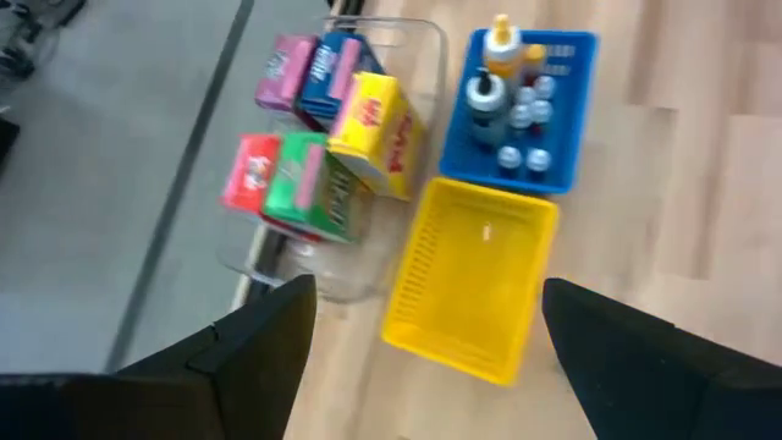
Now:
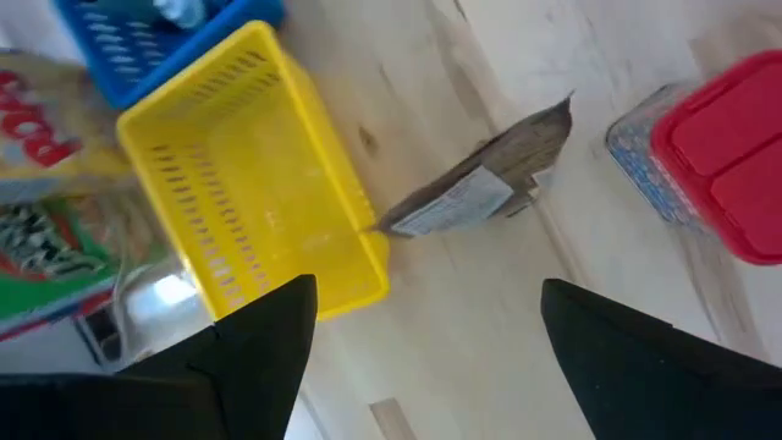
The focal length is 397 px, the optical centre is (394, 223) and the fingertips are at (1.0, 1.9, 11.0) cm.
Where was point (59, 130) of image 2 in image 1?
[402, 156]
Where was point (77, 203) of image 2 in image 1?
[362, 188]
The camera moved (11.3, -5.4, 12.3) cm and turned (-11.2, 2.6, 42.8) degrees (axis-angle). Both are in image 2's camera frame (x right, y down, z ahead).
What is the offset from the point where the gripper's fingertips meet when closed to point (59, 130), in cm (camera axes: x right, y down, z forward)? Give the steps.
In image 1: (402, 156)
Lens distortion: small
With the camera's turn undone = (402, 156) rotated by (11.2, -2.6, -42.8) degrees = (307, 99)
Shift in x = 307 − 59 = 248 px
Pixels from centre = 307 − 394 = -87 px
Depth = (focal length × move right − pixels from centre × move ahead) ÷ shift = (397 × 11.3 − (-87) × 12.3) ÷ 248 = (4486.1 − (-1070.1)) ÷ 248 = 5556.2 ÷ 248 = 22.4 cm
Right of the camera ≈ -19.2 cm
Down from the camera ≈ -5.4 cm
Offset = (right, down, depth) − fingertips = (-19.2, -5.4, 22.4) − (1.0, 1.9, 11.0) = (-20.2, -7.3, 11.4) cm
Between the fingers? no
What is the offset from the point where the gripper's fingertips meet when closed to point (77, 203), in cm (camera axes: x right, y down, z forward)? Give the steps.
In image 1: (362, 188)
Lens distortion: small
With the camera's turn undone = (362, 188) rotated by (11.2, -2.6, -42.8) degrees = (300, 154)
Shift in x = 300 − 77 = 223 px
Pixels from centre = 300 − 394 = -94 px
Depth = (focal length × move right − pixels from centre × move ahead) ÷ shift = (397 × 11.3 − (-94) × 12.3) ÷ 223 = (4486.1 − (-1156.2)) ÷ 223 = 5642.3 ÷ 223 = 25.3 cm
Right of the camera ≈ -20.5 cm
Down from the camera ≈ -1.3 cm
Offset = (right, down, depth) − fingertips = (-20.5, -1.3, 25.3) − (1.0, 1.9, 11.0) = (-21.5, -3.2, 14.3) cm
Between the fingers? no
